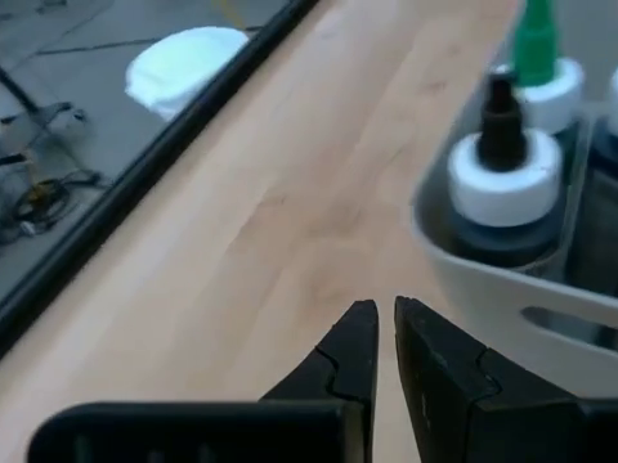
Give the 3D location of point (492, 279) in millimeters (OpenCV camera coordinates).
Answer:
(51, 13, 112)

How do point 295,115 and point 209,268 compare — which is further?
point 295,115

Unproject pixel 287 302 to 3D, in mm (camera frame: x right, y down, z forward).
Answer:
(-11, 39, 228)

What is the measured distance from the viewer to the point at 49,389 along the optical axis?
24.9 cm

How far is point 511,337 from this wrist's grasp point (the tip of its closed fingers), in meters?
0.06

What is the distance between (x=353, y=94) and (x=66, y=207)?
211.7cm

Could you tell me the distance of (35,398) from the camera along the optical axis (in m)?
0.25

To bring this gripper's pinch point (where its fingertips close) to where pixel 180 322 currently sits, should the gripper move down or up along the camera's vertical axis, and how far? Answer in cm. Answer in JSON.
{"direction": "down", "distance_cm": 3.2}

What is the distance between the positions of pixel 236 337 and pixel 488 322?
0.453 feet

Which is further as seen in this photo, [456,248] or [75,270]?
[75,270]

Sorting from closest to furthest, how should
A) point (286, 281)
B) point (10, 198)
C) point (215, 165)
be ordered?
1. point (286, 281)
2. point (215, 165)
3. point (10, 198)

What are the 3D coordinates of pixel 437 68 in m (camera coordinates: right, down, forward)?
(0.103, -0.130, 0.327)

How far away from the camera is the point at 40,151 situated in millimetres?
2623

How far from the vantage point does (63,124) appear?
9.091 feet

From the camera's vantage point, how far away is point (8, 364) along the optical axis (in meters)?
0.27

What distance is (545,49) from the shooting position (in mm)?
118

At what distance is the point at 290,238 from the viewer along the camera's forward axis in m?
0.26

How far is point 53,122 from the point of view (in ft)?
9.22

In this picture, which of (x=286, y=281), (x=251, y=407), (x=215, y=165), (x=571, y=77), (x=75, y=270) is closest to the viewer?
(x=251, y=407)

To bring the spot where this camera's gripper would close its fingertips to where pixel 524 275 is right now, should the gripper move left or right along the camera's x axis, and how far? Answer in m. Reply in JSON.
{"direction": "right", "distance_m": 0.038}

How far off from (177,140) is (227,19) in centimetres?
299.5

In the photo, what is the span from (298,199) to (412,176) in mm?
76

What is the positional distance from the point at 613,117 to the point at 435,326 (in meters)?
0.10

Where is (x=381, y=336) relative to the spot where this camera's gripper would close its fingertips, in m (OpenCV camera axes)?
(0.015, 0.029, 0.085)

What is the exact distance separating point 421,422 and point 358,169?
0.21 meters

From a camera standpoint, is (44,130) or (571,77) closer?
(571,77)

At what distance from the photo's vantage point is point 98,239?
0.32 metres
